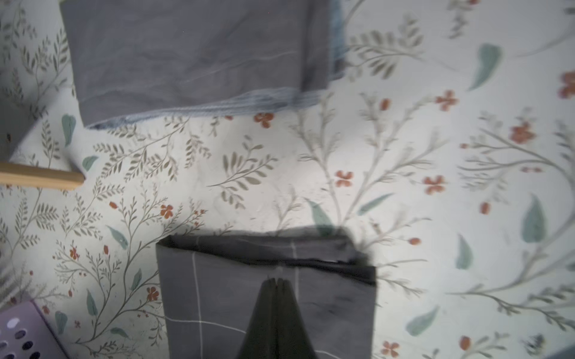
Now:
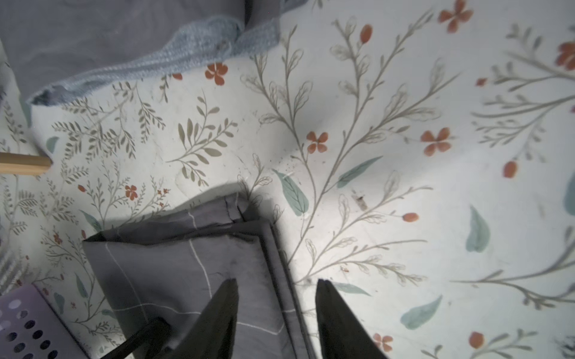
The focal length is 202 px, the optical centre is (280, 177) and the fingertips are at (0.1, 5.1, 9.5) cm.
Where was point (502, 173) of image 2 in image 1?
[479, 210]
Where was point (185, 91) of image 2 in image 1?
[234, 130]
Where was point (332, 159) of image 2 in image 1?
[355, 193]
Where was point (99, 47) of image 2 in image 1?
[171, 92]
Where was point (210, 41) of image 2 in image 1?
[270, 99]
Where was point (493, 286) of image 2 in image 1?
[476, 297]
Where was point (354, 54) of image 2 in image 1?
[375, 117]
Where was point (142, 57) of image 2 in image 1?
[209, 103]
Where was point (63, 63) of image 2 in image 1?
[136, 100]
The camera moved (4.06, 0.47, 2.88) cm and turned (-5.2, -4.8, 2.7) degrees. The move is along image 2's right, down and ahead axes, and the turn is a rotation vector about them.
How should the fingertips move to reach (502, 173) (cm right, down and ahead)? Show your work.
Same point in image 1: (479, 210)
Lens distortion: small, but non-square pixels can throw off triangulation
Estimated depth ≈ 10.5 cm
Right of the camera = (x - centre x) × depth / focal length = (502 - 280) × 10.5 / 202 = 11.5 cm
Down from the camera = (y - centre y) × depth / focal length = (173 - 177) × 10.5 / 202 = -0.2 cm
From the fingertips = (right, down, depth) - fingertips = (11.5, -0.2, 10.5) - (0.1, 5.1, 9.5) = (11.4, -5.3, 1.0) cm
If I closed now, would that point be between the fingertips? no
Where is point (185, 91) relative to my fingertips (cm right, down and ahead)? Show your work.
Same point in image 1: (234, 130)
Lens distortion: small
Corrected for the turn = (234, 130) rotated by (5.2, 4.8, -2.7) degrees = (248, 113)
Shift in x = 248 - 185 = 63 px
Pixels from centre = 248 - 280 = -32 px
Depth = (focal length × move right - pixels from centre × move ahead) / shift = (202 × 4.06 - (-32) × 2.88) / 63 = (820.12 - (-92.16)) / 63 = 912.28 / 63 = 14.5 cm
Right of the camera ≈ -6.8 cm
Down from the camera ≈ -5.7 cm
From the fingertips = (right, down, depth) - fingertips = (-6.8, -5.7, 14.5) - (0.1, 5.1, 9.5) = (-6.9, -10.8, 5.0) cm
If I closed now, would that point be between the fingertips? no
